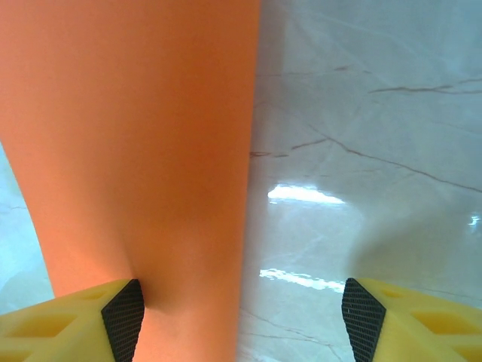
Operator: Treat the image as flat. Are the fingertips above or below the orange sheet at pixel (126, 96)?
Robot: Below
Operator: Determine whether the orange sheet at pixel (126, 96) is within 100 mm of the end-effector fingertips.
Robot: Yes
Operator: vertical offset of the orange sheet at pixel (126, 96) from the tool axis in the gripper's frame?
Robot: 59 mm up
